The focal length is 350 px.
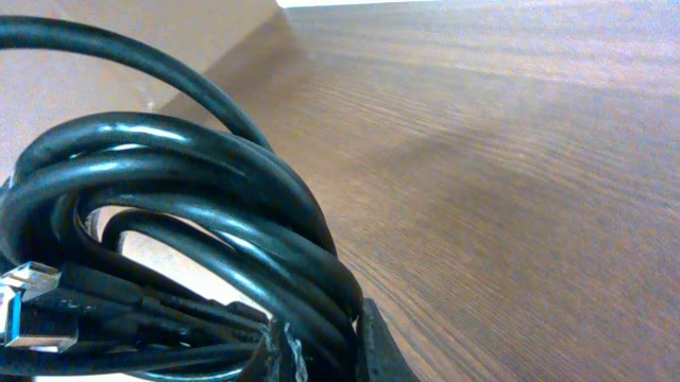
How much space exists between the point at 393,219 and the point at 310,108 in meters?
0.253

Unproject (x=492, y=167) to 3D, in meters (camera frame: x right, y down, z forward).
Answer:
(0.129, -0.020, 0.287)

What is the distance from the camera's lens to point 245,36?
0.874 m

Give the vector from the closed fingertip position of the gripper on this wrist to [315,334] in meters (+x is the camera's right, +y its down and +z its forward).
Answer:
(-0.004, -0.005, -0.024)

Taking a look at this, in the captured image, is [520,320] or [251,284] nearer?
[251,284]

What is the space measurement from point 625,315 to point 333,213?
0.740ft

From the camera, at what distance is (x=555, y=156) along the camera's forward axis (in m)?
0.266

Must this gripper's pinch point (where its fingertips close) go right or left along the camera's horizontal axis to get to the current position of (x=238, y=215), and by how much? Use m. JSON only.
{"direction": "left", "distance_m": 0.022}

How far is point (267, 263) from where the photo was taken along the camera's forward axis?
80 millimetres

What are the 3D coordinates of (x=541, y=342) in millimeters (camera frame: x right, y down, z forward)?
(117, 87, 195)

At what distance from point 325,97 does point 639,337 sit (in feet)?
1.364

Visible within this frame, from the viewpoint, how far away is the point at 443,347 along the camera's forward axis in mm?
217

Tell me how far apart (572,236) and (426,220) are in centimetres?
10.0

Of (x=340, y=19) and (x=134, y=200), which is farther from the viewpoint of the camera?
(x=340, y=19)

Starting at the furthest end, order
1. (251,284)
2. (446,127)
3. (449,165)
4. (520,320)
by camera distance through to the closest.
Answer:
(446,127)
(449,165)
(520,320)
(251,284)

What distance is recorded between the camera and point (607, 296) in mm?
195

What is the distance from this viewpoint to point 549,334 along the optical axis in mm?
196

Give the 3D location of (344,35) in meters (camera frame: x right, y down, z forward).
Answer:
(0.013, -0.271, 0.601)

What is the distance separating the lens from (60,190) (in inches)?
3.16

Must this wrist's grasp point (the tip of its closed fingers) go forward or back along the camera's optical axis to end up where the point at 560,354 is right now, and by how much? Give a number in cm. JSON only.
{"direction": "forward", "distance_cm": 9.3}

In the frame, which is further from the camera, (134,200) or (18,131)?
(18,131)

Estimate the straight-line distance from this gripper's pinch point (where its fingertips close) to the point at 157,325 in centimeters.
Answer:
5.7

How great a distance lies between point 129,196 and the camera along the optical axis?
0.268 ft

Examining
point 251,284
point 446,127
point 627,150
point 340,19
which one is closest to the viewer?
point 251,284

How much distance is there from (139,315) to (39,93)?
82.4 cm

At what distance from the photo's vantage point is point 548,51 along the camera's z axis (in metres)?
0.342
